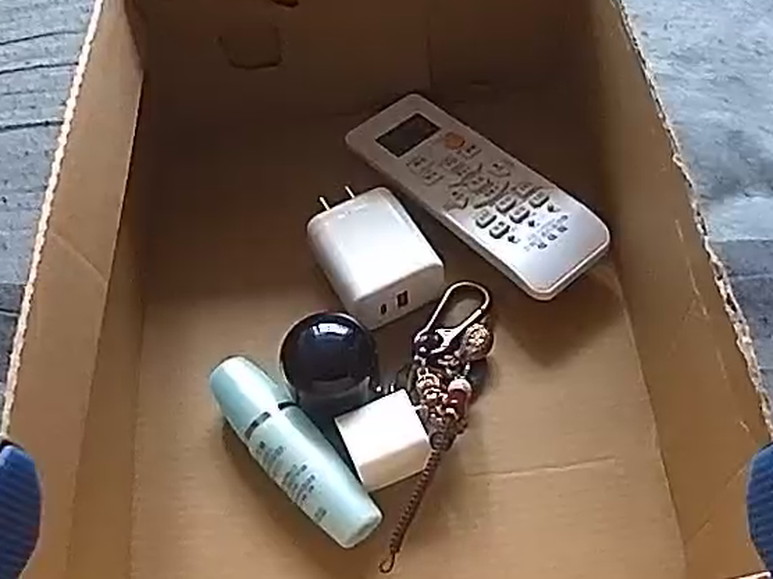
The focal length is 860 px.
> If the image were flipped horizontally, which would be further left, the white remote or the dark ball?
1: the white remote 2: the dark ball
1
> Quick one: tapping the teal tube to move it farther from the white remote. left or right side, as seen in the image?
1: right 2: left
1
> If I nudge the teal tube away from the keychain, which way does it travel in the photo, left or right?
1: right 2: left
2
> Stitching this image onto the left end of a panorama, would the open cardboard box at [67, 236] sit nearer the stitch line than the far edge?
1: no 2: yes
1
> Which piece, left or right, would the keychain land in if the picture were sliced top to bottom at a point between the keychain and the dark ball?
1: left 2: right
2
